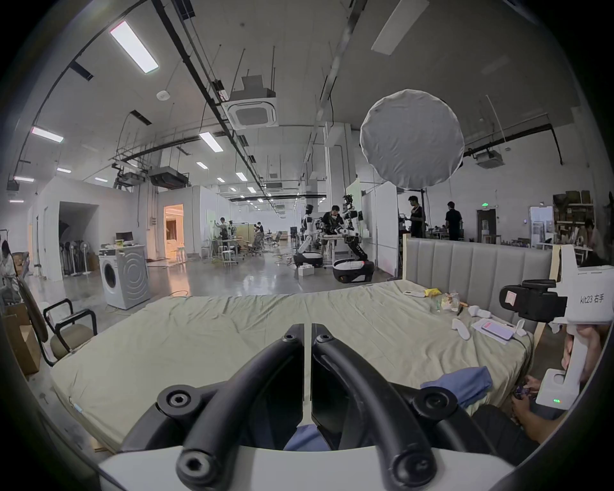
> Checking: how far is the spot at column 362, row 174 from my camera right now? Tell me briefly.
That's 21.2 ft.
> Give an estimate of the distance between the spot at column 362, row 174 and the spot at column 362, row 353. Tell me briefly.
approx 22.9 ft
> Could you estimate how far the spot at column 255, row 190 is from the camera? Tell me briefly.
Around 24.8 ft.
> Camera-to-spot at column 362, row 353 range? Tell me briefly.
Depth: 1.8 ft.
